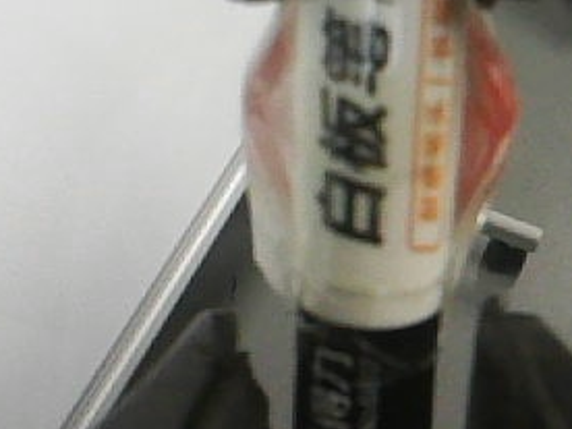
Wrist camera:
Figure out whether point (562, 299) or point (247, 425) is nearer the camera.
Point (247, 425).
Depth to point (17, 210), please. Measure in inches.
Approximately 18.1 inches.
Tell me how far into the scene point (125, 403) sits, measured from the camera. Measure in inches.
Approximately 3.9 inches.
